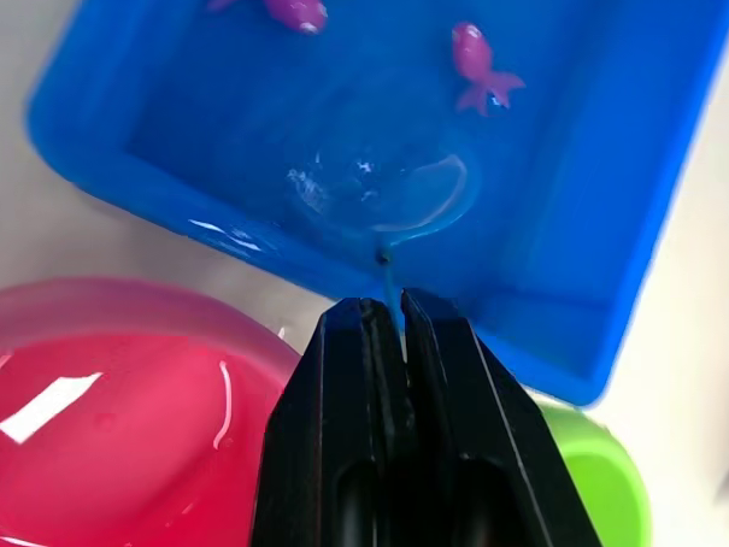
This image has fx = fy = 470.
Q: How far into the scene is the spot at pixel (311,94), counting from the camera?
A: 18.2 cm
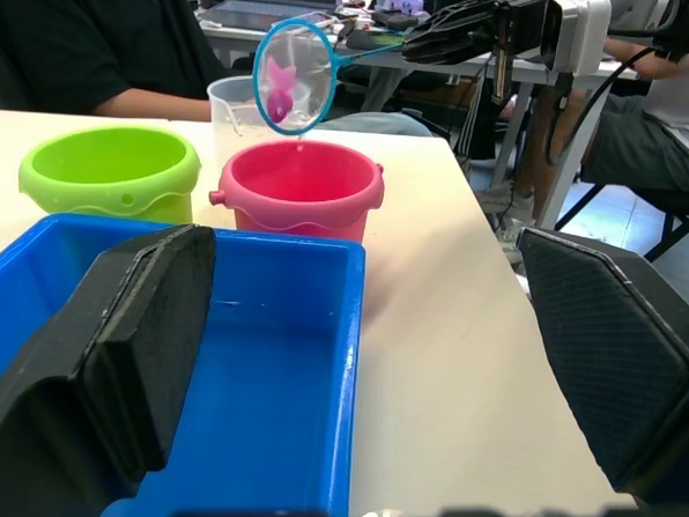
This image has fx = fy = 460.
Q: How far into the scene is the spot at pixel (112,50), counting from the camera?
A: 83.4 cm
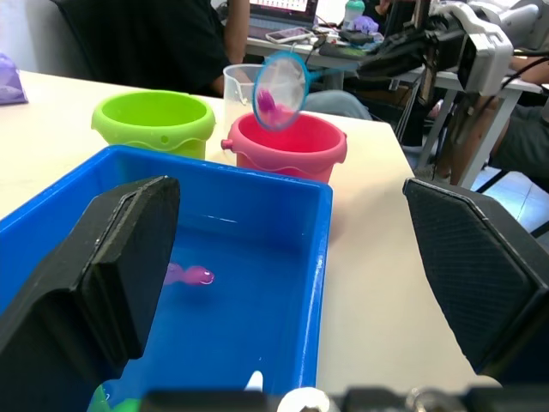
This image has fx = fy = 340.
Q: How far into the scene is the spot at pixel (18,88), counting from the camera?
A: 54.4 cm
